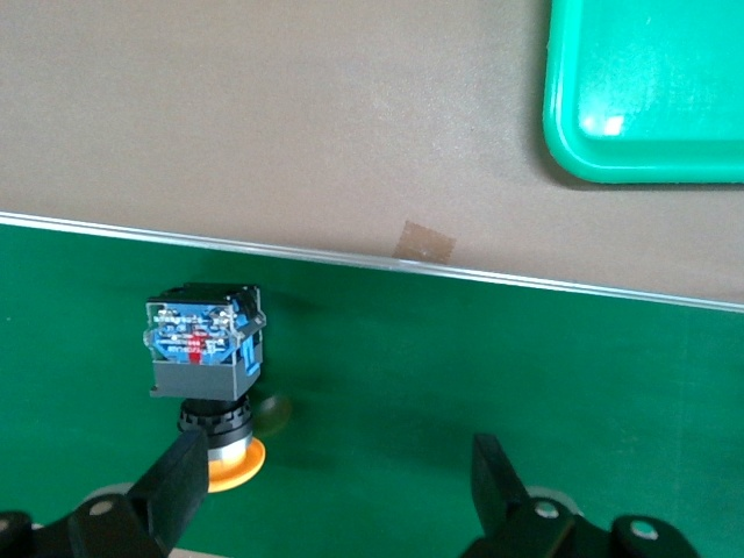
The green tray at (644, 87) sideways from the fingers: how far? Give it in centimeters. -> Around 14.5 cm right.
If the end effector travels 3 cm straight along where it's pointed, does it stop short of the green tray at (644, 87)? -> yes
